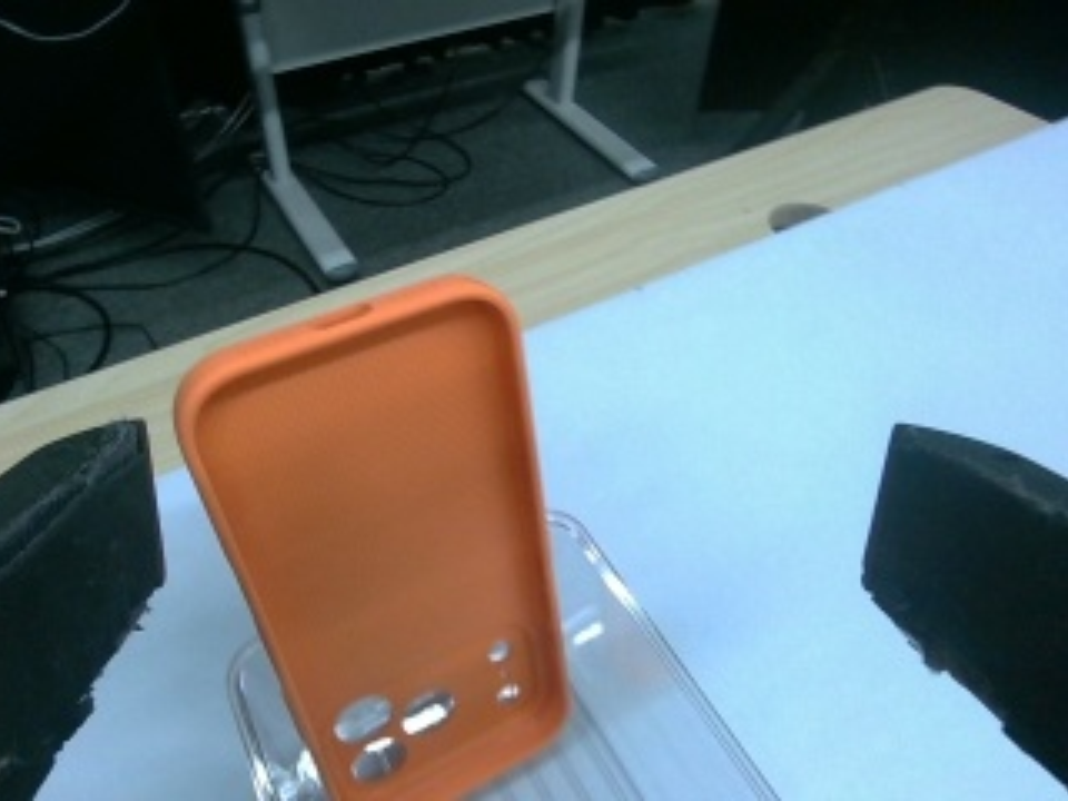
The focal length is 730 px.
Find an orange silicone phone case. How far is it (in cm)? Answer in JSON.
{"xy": [355, 438], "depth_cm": 16.2}
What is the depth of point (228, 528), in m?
0.15
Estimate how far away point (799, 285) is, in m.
0.38
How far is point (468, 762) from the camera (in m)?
0.22
